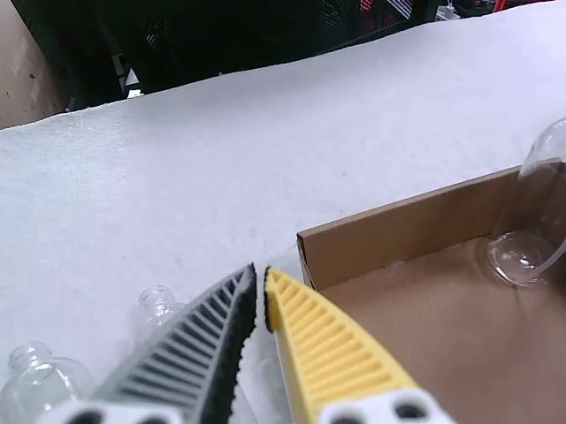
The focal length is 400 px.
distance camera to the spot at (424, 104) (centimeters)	36.1
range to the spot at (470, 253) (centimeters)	24.1
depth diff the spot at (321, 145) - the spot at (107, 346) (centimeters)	10.8
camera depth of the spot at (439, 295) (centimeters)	22.4
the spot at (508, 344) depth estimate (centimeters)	20.2
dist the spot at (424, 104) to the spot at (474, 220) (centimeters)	16.4
